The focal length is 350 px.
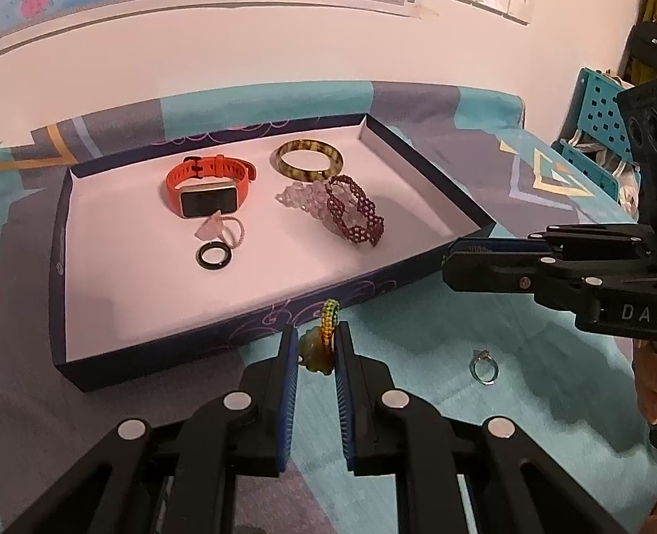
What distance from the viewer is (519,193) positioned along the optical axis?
33.7 centimetres

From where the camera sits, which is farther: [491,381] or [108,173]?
[108,173]

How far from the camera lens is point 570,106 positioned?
678 mm

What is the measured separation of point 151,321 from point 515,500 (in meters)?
0.191

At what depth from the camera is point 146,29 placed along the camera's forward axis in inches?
9.30

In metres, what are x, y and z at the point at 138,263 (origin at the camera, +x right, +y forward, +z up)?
(-0.125, 0.204, 0.001)

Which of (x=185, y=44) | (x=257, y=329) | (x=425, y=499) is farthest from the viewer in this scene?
(x=185, y=44)

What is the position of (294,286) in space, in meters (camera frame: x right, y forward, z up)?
(-0.021, 0.214, -0.012)

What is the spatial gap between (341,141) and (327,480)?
30.6 centimetres

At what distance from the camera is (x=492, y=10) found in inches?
15.09

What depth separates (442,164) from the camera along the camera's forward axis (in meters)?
0.351

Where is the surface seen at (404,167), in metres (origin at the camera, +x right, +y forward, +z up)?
(0.073, 0.314, 0.094)

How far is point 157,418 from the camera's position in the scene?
0.145 meters

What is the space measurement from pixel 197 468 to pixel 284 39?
1.256 feet

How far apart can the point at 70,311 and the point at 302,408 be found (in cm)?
15.2

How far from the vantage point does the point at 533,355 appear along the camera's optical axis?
20.3 cm

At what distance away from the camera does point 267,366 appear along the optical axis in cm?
9.8

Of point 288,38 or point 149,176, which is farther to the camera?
point 288,38

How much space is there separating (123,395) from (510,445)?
0.172 meters

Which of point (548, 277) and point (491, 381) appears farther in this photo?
point (491, 381)

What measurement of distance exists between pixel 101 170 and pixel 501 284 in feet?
0.973

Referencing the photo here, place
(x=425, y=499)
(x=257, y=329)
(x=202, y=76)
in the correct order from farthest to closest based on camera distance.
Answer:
(x=202, y=76) → (x=257, y=329) → (x=425, y=499)

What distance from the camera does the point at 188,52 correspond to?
27.5 centimetres
